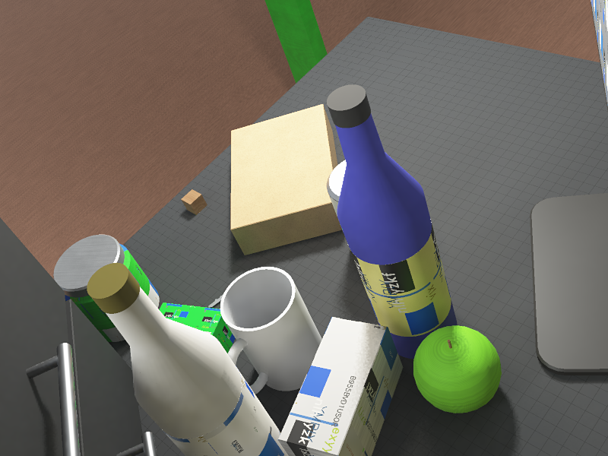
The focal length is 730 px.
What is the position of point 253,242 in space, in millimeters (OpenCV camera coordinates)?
(-61, 17, 876)

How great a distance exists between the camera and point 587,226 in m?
0.757

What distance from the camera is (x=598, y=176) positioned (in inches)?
31.91

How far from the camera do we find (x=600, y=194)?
30.73 inches

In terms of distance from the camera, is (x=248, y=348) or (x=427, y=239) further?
(x=248, y=348)

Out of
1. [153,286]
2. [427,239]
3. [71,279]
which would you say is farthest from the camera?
[153,286]

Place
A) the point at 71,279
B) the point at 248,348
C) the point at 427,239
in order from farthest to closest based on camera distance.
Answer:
1. the point at 71,279
2. the point at 248,348
3. the point at 427,239

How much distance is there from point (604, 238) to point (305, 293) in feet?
1.055

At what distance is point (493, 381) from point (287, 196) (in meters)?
0.344

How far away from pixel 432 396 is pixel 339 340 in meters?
0.098

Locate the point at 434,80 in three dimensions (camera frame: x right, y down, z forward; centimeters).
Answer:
(18.2, -20.7, 101.5)

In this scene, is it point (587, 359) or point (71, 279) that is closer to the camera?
point (587, 359)

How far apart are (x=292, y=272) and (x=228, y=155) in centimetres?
26.2

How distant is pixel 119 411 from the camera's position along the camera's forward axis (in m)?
0.712

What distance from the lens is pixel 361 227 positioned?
23.43 inches

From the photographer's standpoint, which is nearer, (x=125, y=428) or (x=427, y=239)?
(x=427, y=239)

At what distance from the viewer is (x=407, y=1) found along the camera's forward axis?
265.6 centimetres

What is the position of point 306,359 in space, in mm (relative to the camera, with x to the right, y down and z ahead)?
(3, 130, 719)

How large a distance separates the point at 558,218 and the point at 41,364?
534 millimetres

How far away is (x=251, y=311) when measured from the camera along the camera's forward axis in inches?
29.41

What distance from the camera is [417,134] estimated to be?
949 millimetres

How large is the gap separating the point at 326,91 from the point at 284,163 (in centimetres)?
21.1

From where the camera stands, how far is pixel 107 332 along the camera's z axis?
2.748 ft
